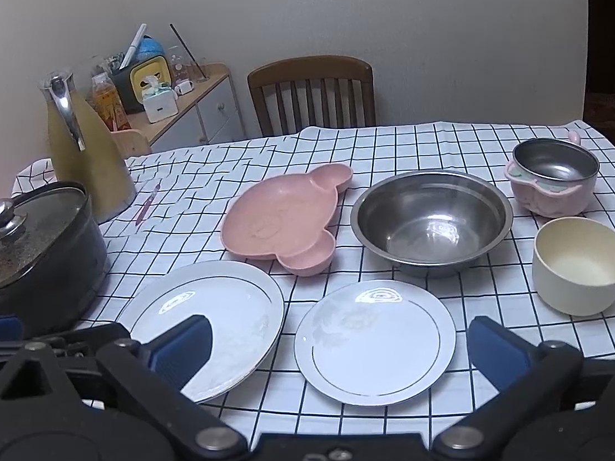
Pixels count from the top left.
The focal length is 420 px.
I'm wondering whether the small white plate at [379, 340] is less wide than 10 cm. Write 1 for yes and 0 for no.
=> 0
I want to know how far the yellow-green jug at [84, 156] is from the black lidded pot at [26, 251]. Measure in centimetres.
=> 26.2 cm.
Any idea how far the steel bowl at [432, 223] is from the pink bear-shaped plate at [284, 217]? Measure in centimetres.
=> 20.7 cm.
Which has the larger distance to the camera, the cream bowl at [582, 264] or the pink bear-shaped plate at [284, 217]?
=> The pink bear-shaped plate.
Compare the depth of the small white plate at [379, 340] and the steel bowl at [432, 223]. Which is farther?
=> The steel bowl.
